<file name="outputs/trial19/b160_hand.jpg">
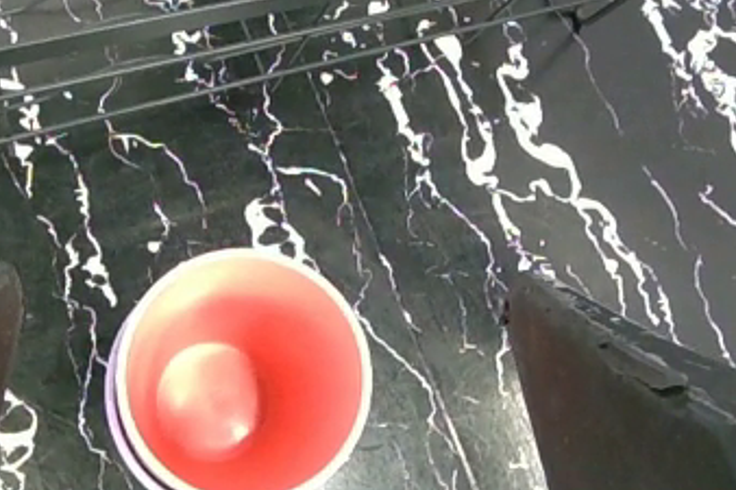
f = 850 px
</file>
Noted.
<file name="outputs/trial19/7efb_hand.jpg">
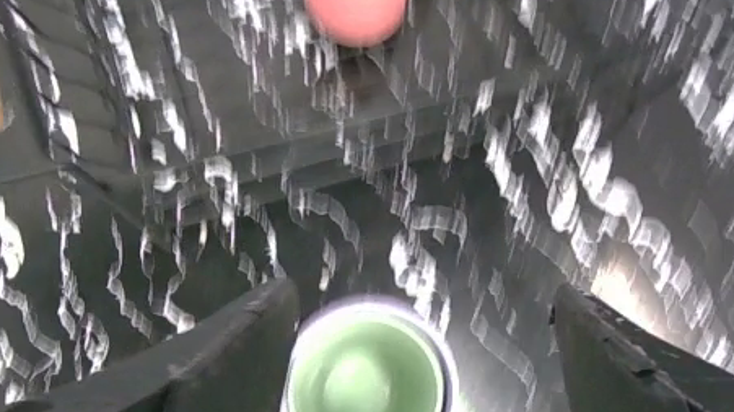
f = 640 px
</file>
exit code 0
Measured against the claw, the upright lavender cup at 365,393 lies left.
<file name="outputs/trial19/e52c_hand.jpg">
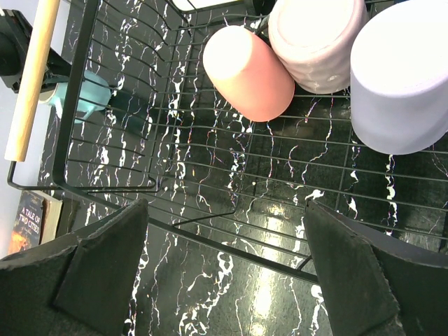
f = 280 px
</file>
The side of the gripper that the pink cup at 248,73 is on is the right.
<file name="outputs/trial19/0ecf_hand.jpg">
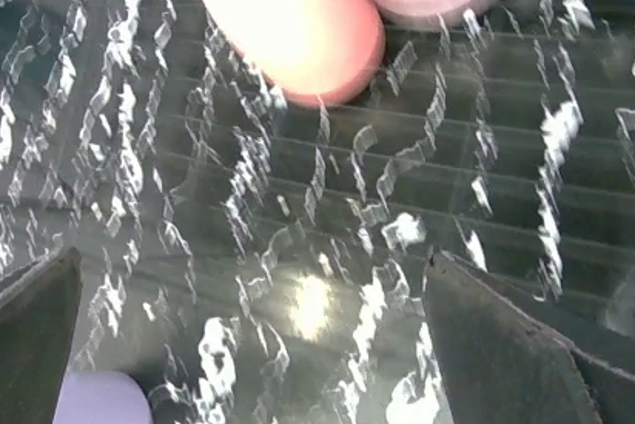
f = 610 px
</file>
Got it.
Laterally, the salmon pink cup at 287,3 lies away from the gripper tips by 1.8 cm right.
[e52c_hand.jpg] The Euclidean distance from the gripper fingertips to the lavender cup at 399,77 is 12.8 cm.
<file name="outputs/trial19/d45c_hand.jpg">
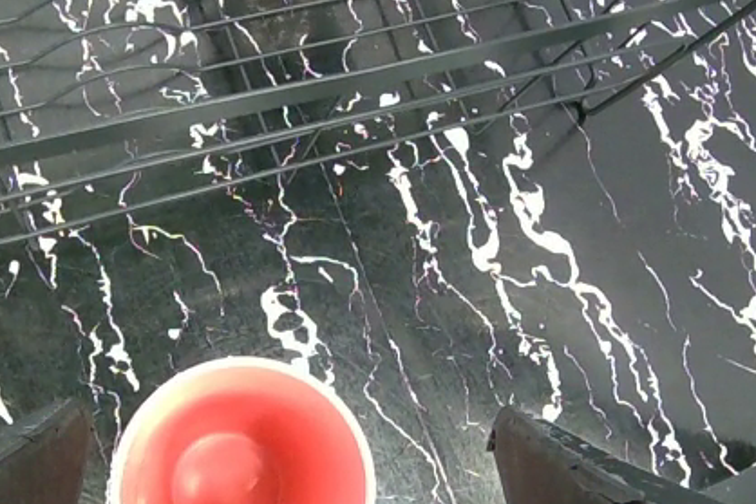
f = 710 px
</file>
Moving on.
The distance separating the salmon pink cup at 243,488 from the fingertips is 16.8 cm.
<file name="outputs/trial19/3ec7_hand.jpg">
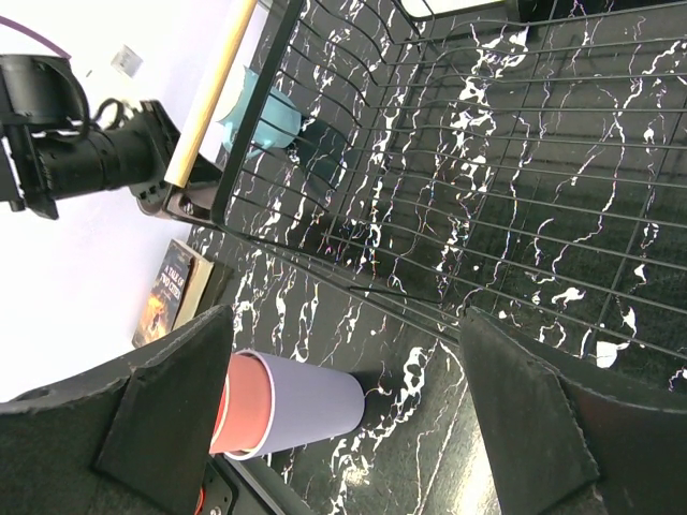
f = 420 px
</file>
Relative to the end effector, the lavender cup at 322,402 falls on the left.
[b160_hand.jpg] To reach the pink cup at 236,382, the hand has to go left.
